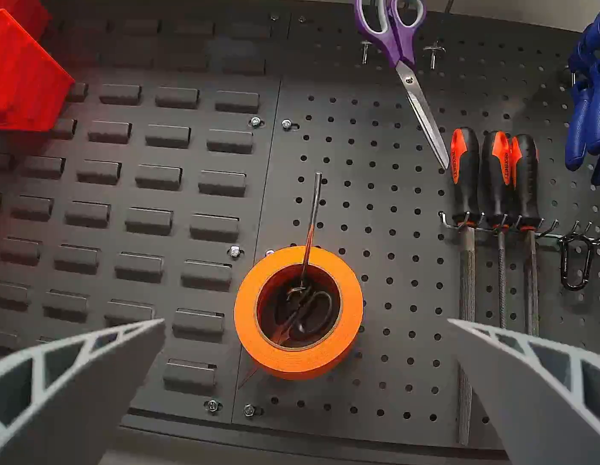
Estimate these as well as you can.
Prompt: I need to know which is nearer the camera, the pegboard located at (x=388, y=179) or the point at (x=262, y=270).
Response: The point at (x=262, y=270).

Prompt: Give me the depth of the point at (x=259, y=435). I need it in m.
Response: 0.395 meters.

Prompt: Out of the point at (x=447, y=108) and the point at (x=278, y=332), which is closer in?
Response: The point at (x=278, y=332).

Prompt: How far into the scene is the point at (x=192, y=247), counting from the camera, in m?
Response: 0.438 meters.

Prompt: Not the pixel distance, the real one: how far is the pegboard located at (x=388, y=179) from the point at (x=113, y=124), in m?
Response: 0.326 meters.

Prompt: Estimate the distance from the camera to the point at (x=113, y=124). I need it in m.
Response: 0.475 meters.

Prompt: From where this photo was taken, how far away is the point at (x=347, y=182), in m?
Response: 0.451 meters.

